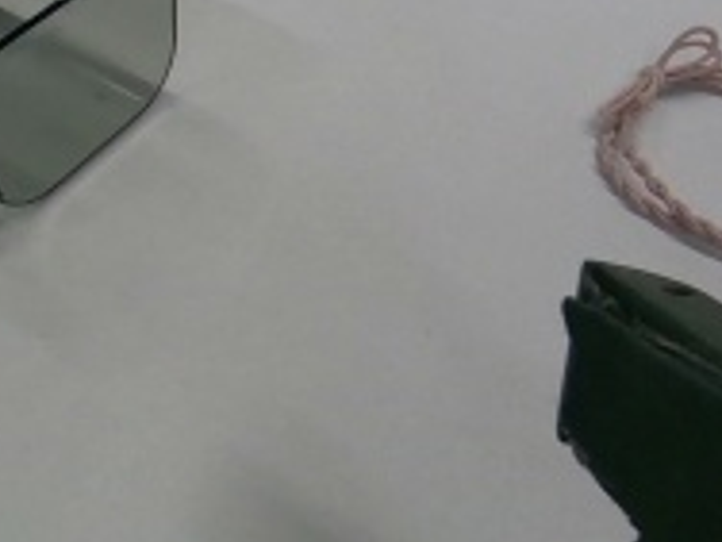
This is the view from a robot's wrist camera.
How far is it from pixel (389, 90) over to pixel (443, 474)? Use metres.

roughly 0.101 m

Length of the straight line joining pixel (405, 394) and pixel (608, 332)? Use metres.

roughly 0.072 m

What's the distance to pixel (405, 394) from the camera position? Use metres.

roughly 0.162 m

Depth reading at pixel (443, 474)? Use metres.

roughly 0.153 m

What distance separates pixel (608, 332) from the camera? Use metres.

roughly 0.094 m

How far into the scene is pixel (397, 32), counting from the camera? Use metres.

roughly 0.227 m

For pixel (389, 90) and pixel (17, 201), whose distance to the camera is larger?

pixel (389, 90)

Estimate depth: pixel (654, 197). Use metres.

roughly 0.197 m

